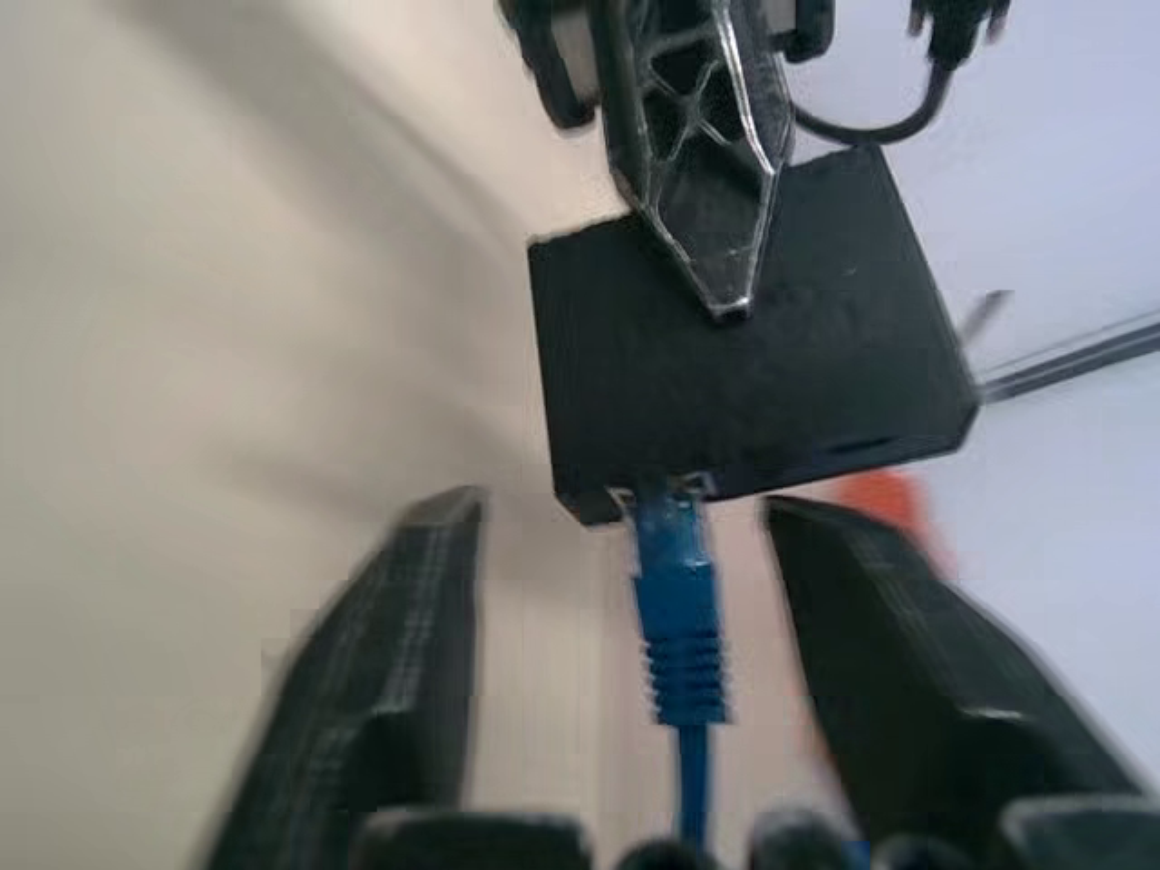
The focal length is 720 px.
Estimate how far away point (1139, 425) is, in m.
0.661
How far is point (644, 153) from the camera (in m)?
0.112
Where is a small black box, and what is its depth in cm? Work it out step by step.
Position in the image: (843, 379)
Edges: (545, 389), (935, 291)
Span in the image = sqrt((935 - 545)^2 + (389 - 291)^2) = 402 px
True span ≈ 5.9 cm
Distance from the camera = focal length * true span / span in the image = 720 * 5.9 / 402 = 10.6 cm
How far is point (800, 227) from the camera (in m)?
0.108
